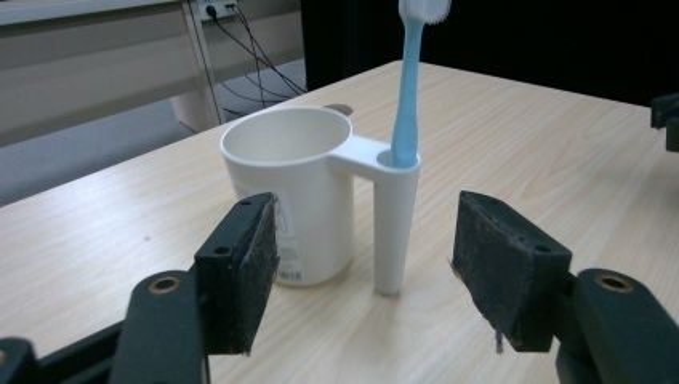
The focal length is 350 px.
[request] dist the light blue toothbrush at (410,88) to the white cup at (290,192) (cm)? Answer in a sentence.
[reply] The segment joining the light blue toothbrush at (410,88) and the white cup at (290,192) has a length of 7.8cm.
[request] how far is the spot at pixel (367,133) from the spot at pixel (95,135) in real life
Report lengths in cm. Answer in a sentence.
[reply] The straight-line distance between the spot at pixel (95,135) and the spot at pixel (367,133) is 217.7cm.
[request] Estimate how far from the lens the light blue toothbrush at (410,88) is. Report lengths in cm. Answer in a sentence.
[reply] The camera depth at the light blue toothbrush at (410,88) is 14.0cm.
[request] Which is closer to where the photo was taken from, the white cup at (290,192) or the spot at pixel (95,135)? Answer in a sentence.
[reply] Of the white cup at (290,192) and the spot at pixel (95,135), the one in front from the camera's view is the white cup at (290,192).
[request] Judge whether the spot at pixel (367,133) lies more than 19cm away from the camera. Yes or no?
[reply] yes
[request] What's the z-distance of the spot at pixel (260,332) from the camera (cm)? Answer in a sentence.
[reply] The range from the camera to the spot at pixel (260,332) is 20.4cm.
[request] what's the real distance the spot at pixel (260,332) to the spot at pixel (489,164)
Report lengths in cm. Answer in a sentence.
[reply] Measured point to point, the spot at pixel (260,332) and the spot at pixel (489,164) are 26.1cm apart.
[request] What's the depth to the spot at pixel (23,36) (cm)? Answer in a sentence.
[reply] The spot at pixel (23,36) lies at roughly 108.0cm from the camera.
